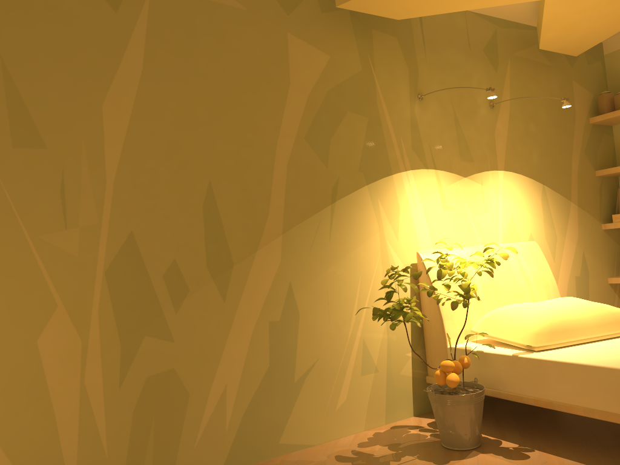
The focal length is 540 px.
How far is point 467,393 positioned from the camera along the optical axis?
94.3 inches

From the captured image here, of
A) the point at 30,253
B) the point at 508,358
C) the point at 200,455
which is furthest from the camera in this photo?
the point at 508,358

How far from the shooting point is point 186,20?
8.04 ft

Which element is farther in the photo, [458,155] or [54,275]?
[458,155]

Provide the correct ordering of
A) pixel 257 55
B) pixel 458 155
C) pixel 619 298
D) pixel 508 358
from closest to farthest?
pixel 508 358 → pixel 257 55 → pixel 458 155 → pixel 619 298

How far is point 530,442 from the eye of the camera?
7.86ft

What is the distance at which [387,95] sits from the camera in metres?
3.03

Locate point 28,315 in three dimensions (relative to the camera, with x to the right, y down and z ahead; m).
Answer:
(-1.06, 0.31, 2.02)

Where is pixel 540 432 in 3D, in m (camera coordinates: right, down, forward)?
(1.08, 0.93, 2.51)

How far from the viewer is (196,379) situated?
7.62 feet

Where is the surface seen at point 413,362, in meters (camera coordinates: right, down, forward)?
(0.57, 0.72, 2.95)

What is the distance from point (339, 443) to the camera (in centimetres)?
259

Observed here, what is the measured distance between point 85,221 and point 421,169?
72.9 inches

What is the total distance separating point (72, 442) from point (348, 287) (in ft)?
4.65

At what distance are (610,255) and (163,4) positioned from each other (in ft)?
11.6

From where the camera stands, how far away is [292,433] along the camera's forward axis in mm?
2536

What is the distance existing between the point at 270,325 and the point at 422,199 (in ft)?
3.89

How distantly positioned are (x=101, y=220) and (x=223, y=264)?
56cm

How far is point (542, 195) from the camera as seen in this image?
12.0ft

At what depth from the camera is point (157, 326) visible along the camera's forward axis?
7.41 feet

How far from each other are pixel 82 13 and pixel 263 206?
3.67 ft

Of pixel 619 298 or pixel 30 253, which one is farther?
pixel 619 298

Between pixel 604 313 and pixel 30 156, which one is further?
pixel 604 313
